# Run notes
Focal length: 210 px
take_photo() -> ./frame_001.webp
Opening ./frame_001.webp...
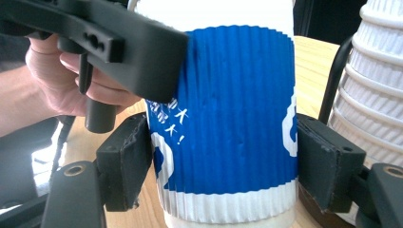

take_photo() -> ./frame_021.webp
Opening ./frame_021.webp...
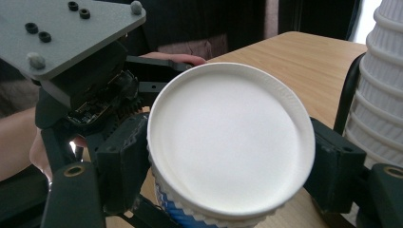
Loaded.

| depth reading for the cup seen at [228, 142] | 7.7 cm |
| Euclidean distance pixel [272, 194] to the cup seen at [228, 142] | 2.3 cm |
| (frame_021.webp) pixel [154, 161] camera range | 6.9 cm |
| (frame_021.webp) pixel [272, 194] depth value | 6.9 cm |
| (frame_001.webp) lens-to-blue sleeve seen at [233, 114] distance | 6.4 cm |
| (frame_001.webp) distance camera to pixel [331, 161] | 6.6 cm |
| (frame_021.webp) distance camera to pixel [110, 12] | 10.7 cm |
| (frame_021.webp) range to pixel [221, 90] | 8.6 cm |
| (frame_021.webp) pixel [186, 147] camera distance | 7.6 cm |
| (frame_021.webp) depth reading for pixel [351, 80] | 12.8 cm |
